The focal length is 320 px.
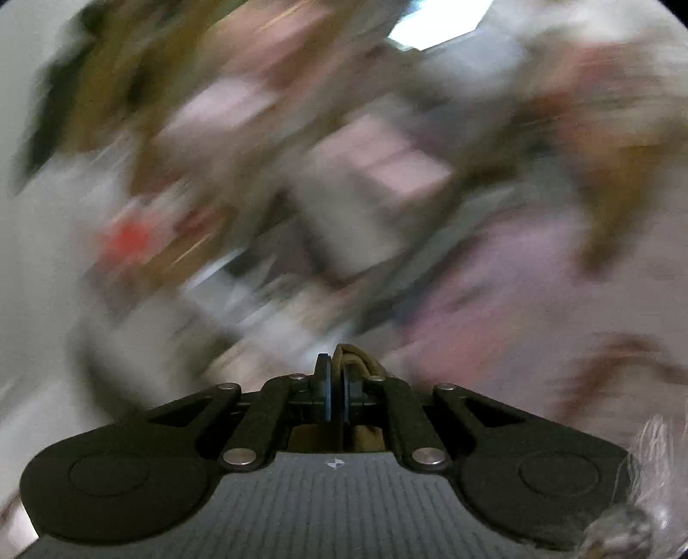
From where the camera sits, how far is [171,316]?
63.4 cm

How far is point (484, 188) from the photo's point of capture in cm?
50.8

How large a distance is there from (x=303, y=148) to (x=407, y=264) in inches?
10.70

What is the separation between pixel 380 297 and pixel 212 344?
37.4cm

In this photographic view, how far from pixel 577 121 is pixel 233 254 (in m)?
0.726

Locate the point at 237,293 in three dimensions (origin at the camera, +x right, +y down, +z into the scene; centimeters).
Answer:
(-19.5, 1.2, 64.1)

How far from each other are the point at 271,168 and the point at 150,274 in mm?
349

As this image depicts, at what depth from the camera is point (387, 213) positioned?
502 mm

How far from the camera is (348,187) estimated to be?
19.60 inches

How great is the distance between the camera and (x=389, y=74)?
411mm

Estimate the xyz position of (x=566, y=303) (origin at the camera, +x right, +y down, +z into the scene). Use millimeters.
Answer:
(389, 27, 433)

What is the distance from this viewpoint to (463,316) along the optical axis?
547 mm

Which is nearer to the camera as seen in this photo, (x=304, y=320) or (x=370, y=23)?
(x=370, y=23)

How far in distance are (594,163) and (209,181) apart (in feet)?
2.380

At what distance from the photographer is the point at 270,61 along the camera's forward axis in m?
0.419

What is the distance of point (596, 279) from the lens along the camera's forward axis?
385mm

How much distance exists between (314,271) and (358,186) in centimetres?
18.7

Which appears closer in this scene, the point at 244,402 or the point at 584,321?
the point at 244,402

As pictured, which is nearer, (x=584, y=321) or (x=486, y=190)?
(x=584, y=321)

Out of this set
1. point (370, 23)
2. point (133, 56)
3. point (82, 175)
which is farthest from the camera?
point (82, 175)

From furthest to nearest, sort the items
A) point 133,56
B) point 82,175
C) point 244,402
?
point 82,175 → point 133,56 → point 244,402

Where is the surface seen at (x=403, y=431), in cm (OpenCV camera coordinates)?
(1.5, 3.1, 6.4)

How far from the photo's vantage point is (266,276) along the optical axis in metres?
0.624
